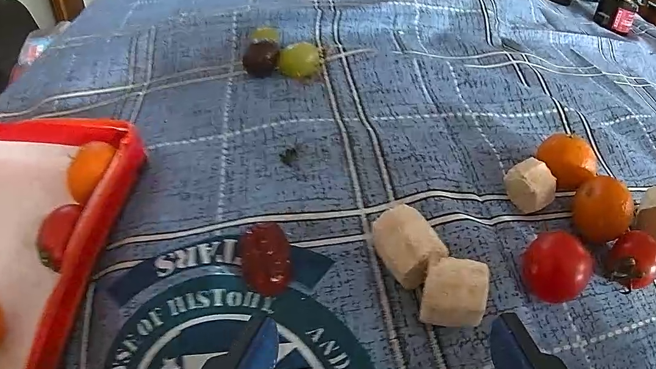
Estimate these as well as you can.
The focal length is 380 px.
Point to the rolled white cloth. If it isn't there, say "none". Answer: none
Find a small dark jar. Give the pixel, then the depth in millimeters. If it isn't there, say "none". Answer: column 615, row 13, 393 mm
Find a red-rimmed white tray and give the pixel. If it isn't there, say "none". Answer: column 97, row 223
